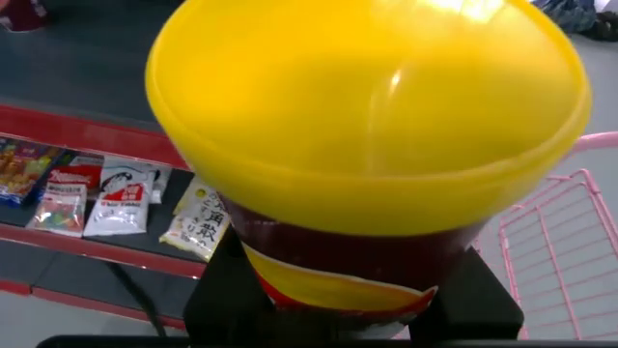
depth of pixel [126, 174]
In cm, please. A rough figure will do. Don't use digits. seventy-seven centimetres
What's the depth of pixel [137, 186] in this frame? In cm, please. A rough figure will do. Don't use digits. seventy-six centimetres
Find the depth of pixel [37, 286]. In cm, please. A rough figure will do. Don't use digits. one hundred six centimetres
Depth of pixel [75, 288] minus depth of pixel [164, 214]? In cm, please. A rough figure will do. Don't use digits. thirty centimetres
